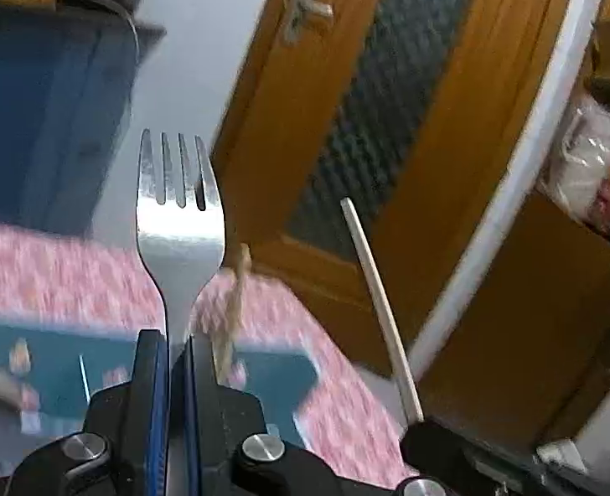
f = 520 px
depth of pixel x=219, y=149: 149.8 cm
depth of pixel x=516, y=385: 120.6 cm
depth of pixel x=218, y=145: 150.2 cm
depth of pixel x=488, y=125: 148.2 cm
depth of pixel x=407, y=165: 152.7 cm
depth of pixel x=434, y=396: 151.2 cm
